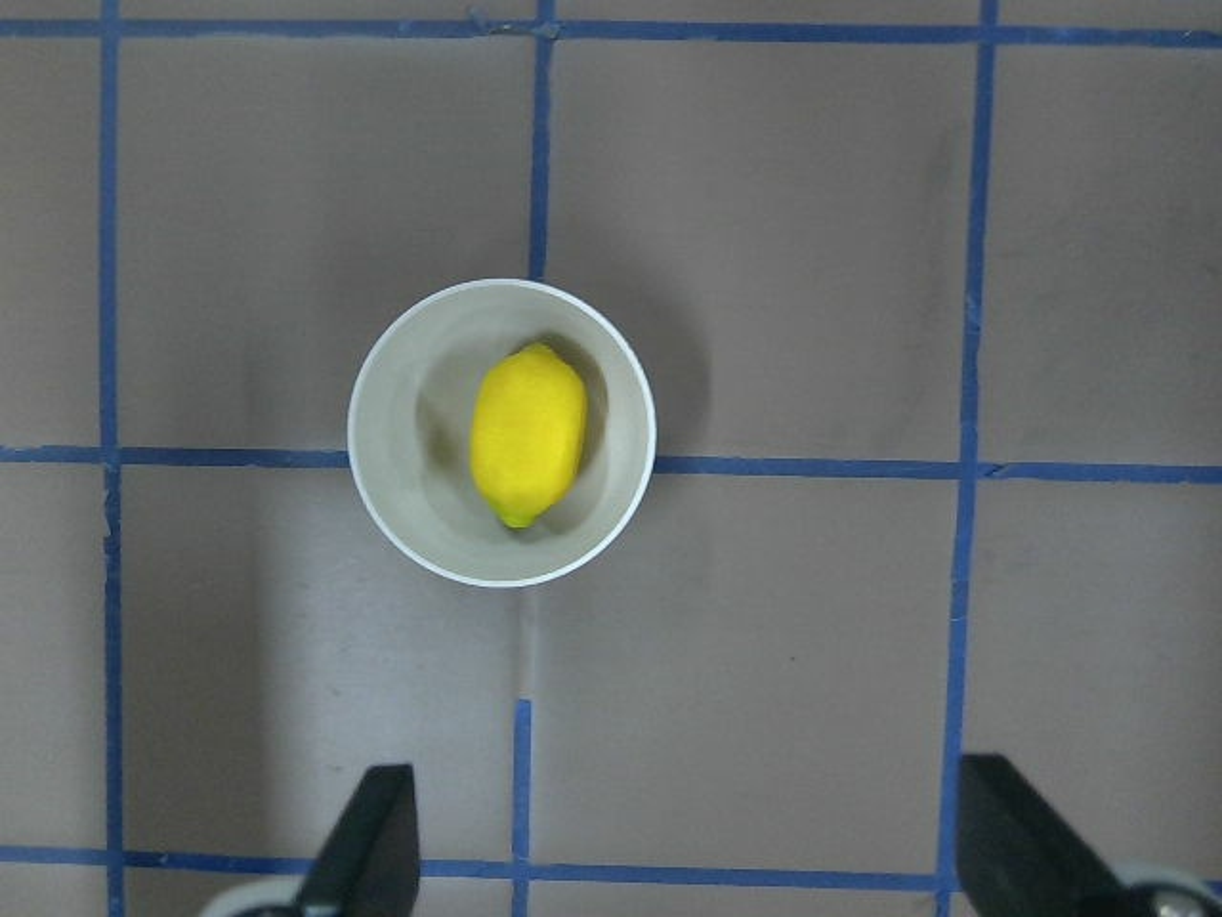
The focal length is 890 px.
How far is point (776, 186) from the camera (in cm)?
48.9
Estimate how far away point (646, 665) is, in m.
0.507
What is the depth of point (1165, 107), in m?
0.481
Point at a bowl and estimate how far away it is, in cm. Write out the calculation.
Location: (422, 373)
Opposite edges: (348, 432), (655, 432)
Span in the image = 655 - 348 = 307 px
True span: about 15.0 cm
Depth = focal length * true span / span in the image = 890 * 15.0 / 307 = 43.5 cm
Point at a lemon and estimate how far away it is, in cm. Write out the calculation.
Location: (527, 425)
Opposite edges: (514, 528), (540, 343)
Span in the image = sqrt((540 - 514)^2 + (528 - 343)^2) = 187 px
True span: about 9.7 cm
Depth = focal length * true span / span in the image = 890 * 9.7 / 187 = 46.2 cm
